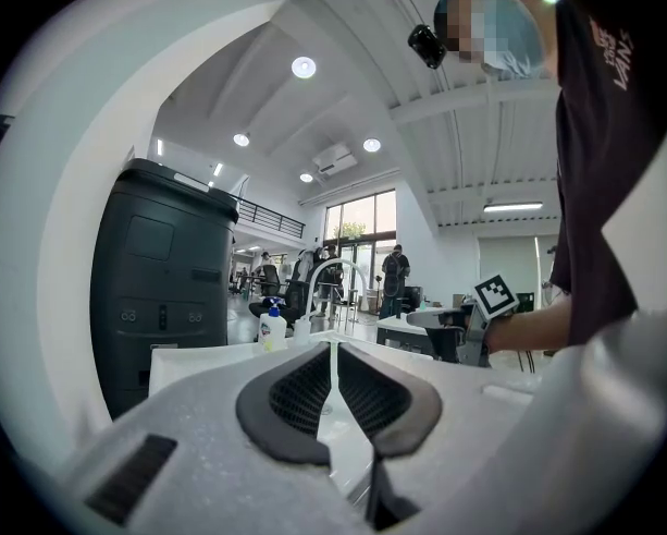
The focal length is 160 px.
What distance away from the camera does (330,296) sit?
10.777 feet

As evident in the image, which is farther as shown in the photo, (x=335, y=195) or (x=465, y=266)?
(x=335, y=195)

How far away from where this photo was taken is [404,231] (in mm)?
4863

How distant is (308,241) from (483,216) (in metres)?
6.49

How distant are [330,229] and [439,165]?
5427mm

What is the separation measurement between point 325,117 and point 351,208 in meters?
3.60

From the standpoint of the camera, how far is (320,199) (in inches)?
277.54

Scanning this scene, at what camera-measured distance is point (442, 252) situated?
4.12 m

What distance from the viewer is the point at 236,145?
419.3cm

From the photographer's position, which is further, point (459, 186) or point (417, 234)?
point (417, 234)

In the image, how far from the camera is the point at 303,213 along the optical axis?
7726mm

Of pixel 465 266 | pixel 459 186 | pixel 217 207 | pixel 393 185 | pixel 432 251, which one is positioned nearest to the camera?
pixel 217 207

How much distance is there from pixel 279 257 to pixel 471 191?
22.732 feet

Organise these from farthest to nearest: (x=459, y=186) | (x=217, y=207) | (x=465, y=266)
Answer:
(x=465, y=266)
(x=459, y=186)
(x=217, y=207)

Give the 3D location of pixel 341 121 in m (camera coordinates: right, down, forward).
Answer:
(0.207, -3.983, 3.586)

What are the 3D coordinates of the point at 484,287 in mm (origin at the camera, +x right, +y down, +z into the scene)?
(243, 33, 208)

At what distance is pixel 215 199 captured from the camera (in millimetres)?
510

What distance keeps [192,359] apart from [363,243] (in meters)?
6.05

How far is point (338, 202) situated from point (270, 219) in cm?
302.7

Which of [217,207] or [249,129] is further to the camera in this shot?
[249,129]

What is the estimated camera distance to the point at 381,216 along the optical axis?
5687 millimetres

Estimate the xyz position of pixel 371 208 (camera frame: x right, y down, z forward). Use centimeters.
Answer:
(145.2, -224.2, 595.9)

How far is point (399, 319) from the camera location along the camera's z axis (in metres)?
1.32
